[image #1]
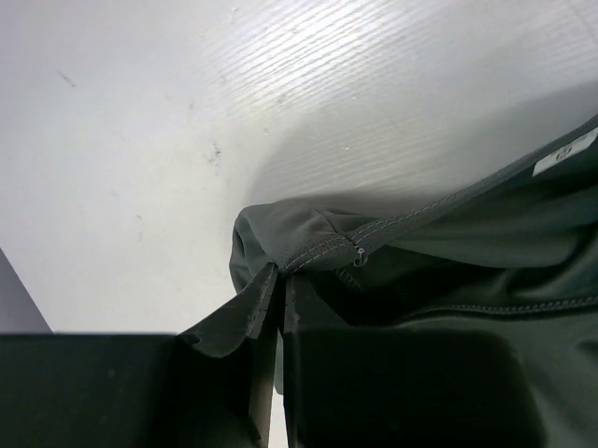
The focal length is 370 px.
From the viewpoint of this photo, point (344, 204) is 0.23 m away.
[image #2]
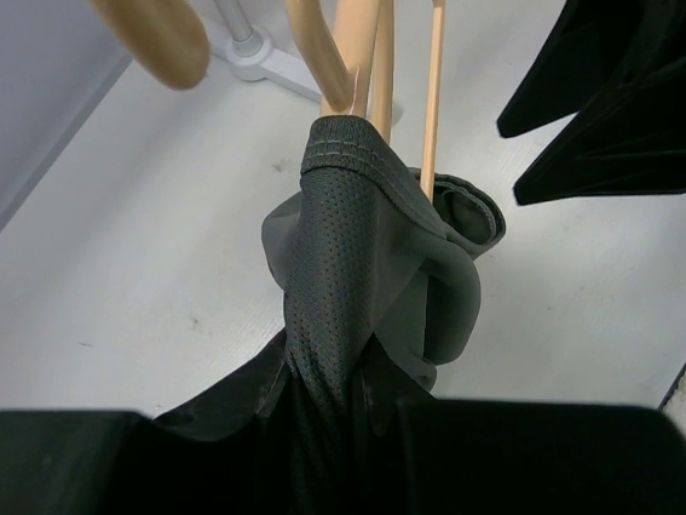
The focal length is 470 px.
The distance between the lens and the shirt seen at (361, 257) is 0.11 m.
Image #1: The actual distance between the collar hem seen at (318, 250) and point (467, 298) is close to 0.13 m.
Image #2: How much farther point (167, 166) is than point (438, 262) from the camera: 0.40 m.
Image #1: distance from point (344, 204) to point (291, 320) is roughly 0.16 m
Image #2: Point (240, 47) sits 0.54 m from the camera.
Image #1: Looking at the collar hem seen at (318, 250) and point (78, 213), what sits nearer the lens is the collar hem seen at (318, 250).
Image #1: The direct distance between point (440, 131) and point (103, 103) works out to 0.24 m.
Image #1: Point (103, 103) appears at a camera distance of 0.27 m.
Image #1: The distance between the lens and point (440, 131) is 0.20 m.
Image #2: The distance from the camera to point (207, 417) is 0.07 m.
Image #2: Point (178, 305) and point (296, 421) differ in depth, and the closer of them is point (296, 421).
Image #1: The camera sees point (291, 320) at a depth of 0.09 m.
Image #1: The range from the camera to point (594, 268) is 0.19 m.
